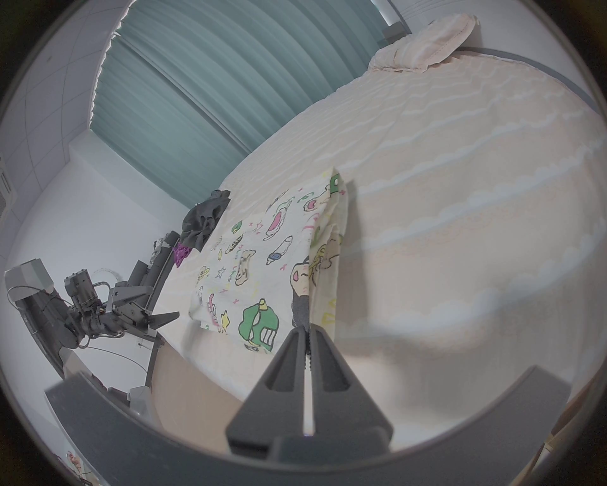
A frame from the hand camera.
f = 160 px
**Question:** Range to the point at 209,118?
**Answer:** 125.6 cm.

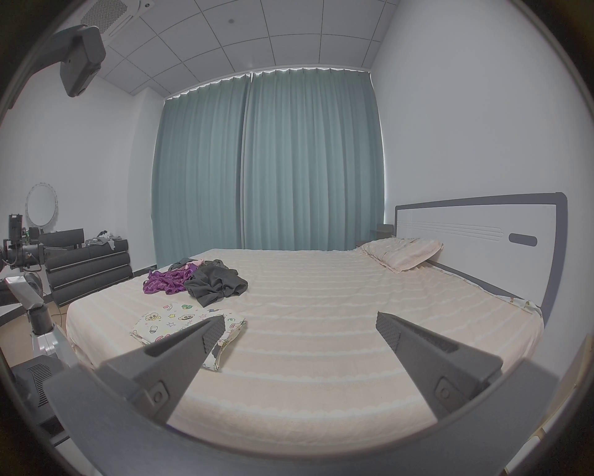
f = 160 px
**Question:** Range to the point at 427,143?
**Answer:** 90.0 cm.

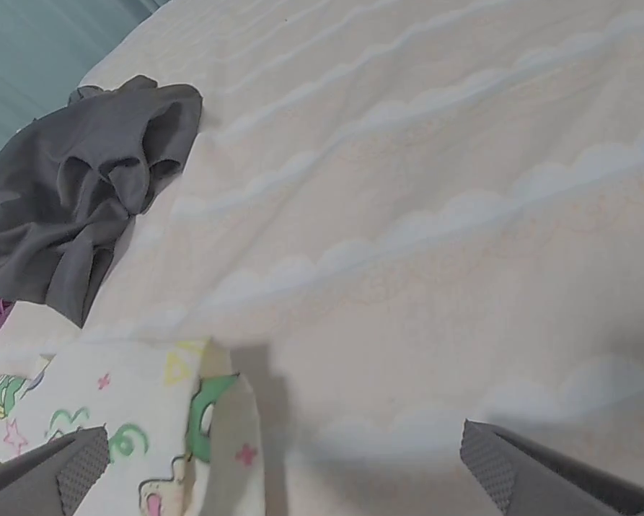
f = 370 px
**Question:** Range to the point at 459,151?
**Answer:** 16.3 cm.

